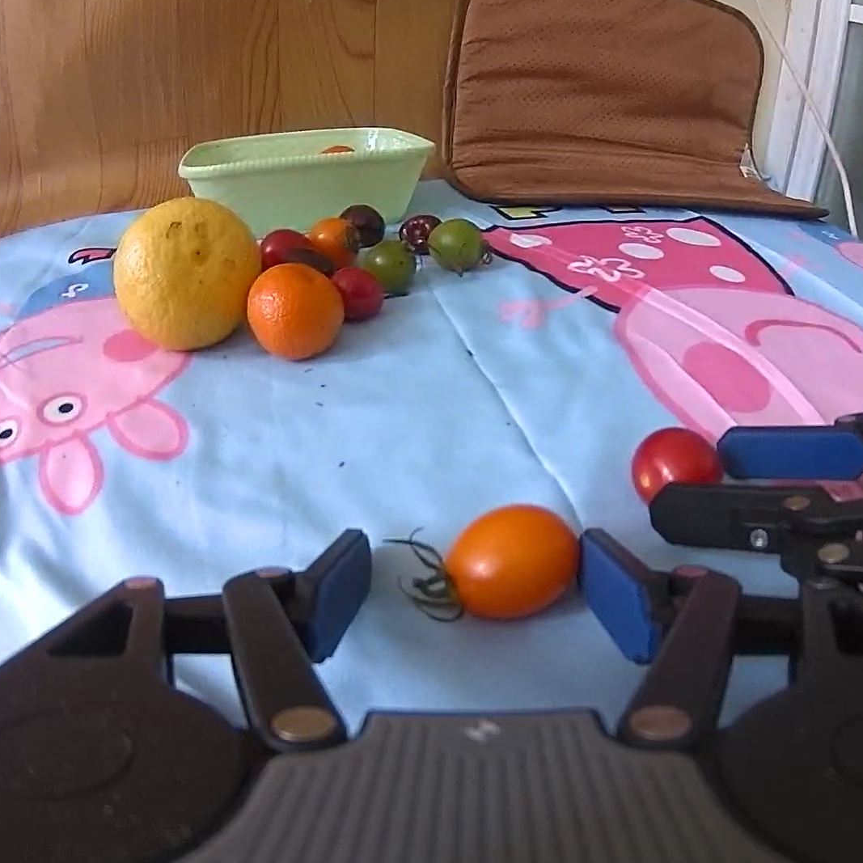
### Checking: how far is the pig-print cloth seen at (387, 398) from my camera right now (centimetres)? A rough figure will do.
22 centimetres

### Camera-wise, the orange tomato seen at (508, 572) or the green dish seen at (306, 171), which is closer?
the orange tomato

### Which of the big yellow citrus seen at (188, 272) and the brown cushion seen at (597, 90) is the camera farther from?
the brown cushion

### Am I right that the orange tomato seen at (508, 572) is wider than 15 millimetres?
yes

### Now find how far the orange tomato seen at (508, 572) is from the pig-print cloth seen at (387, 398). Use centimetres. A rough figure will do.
10 centimetres

